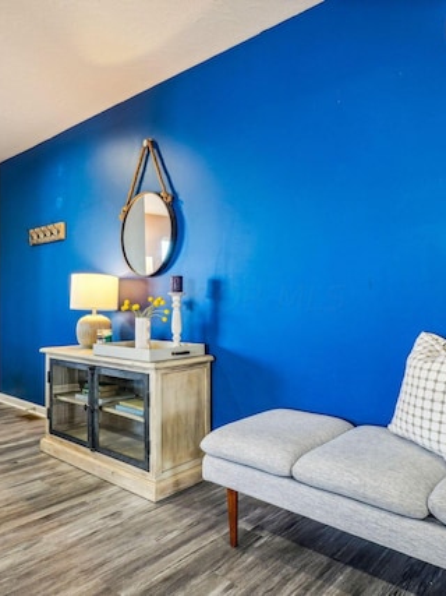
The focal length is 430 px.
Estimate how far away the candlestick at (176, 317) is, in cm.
267.8
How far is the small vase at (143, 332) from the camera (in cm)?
264.5
